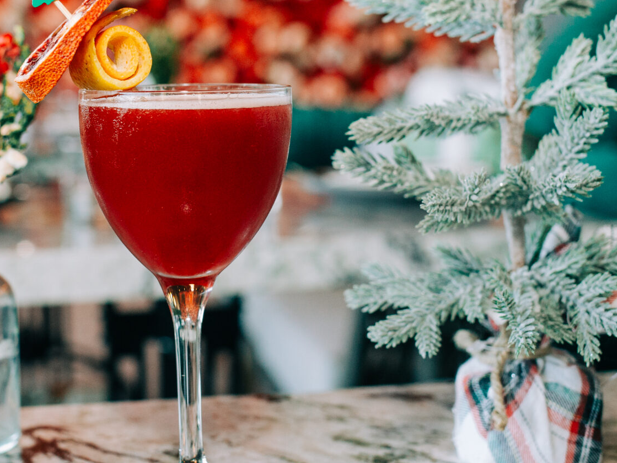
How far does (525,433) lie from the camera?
0.64 metres

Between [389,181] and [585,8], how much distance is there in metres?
0.17

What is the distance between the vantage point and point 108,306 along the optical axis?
6.54ft

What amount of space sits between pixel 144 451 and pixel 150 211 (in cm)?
20

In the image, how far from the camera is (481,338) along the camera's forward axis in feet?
2.55

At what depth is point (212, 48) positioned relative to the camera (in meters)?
4.49

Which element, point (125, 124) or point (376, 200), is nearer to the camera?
point (125, 124)

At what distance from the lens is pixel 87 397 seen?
246 cm

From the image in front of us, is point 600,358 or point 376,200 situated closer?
point 600,358

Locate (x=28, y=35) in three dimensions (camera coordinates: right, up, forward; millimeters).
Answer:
(-1149, 804, 4135)

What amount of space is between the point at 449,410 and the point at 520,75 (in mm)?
258

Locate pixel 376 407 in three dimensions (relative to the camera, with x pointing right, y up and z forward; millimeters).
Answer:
(49, -128, 775)

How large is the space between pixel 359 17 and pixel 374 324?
4111 millimetres

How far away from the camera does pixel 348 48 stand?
15.2ft

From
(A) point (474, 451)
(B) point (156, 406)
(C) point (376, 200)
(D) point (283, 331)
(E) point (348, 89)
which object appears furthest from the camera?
(E) point (348, 89)

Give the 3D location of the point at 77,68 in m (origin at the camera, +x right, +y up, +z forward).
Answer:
(-0.13, 0.09, 0.58)

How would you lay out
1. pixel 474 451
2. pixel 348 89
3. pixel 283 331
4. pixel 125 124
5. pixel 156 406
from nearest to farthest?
pixel 125 124 < pixel 474 451 < pixel 156 406 < pixel 283 331 < pixel 348 89

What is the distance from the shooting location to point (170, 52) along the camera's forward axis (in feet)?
6.80

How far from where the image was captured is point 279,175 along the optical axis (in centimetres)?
59

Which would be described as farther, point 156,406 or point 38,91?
point 156,406

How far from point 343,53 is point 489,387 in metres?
4.07

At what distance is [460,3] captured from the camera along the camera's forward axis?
2.01 ft

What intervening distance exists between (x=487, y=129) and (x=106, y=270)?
0.78 metres
